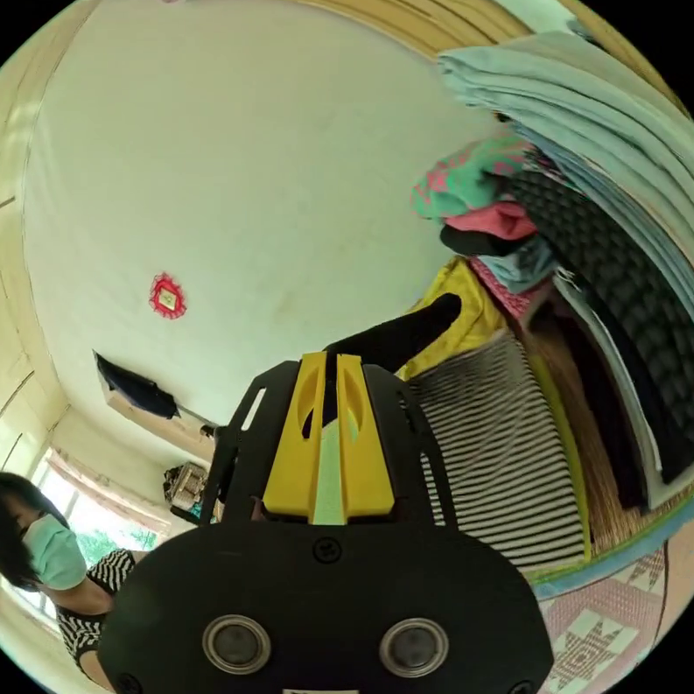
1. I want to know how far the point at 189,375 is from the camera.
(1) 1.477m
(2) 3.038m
(1)
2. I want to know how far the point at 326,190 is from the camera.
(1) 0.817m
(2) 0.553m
(1)
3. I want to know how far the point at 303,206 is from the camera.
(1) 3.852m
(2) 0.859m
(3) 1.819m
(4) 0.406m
(2)
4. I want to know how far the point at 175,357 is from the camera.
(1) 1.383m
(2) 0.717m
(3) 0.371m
(1)
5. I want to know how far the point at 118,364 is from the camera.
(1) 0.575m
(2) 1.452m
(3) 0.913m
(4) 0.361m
(2)
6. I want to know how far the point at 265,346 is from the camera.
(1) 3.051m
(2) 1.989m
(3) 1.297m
(3)
